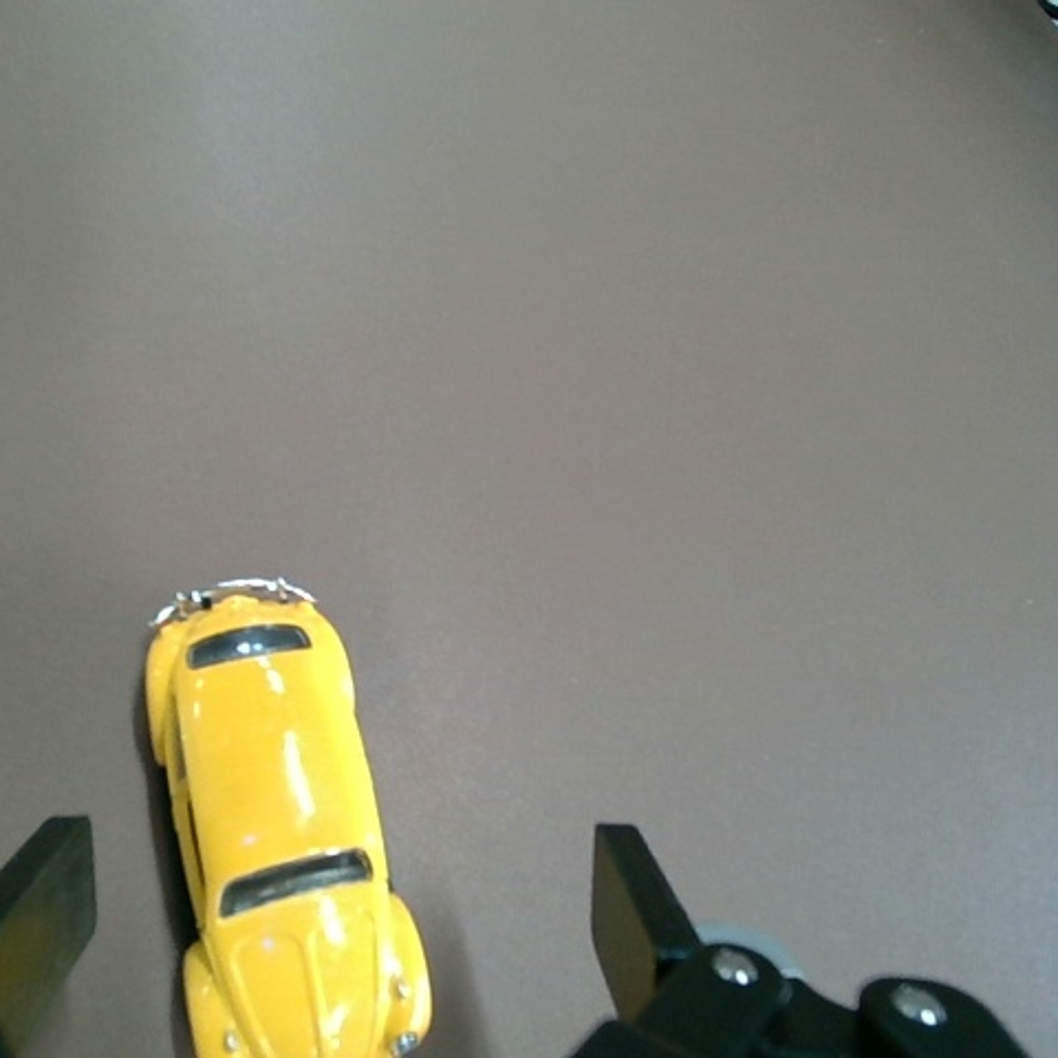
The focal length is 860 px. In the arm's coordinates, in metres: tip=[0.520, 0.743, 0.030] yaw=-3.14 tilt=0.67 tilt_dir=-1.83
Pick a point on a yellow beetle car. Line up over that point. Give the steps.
Yellow beetle car: at (305, 964)
Spot straight below the gripper: (345, 849)
Offset right in the picture: about -0.007 m
Offset up in the picture: about -0.020 m
Picture right, in the arm's axes = (cos(yaw), sin(yaw)) = (cos(-3.14), sin(-3.14)) = (-1.000, -0.002)
Picture up, in the arm's axes = (-sin(yaw), cos(yaw)) = (0.002, -1.000)
Move = offset right * picture right + offset up * picture up = -0.007 * (-1.000, -0.002) + (-0.020) * (0.002, -1.000) = (0.007, 0.020) m
Goal = tip + move = (0.520, 0.743) + (0.007, 0.020) = (0.527, 0.763) m
Distance to move = sqrt(0.007^2 + 0.020^2) = 0.021 m
Lined up already (within 0.02 m)? 0.021 >= 0.02, so no
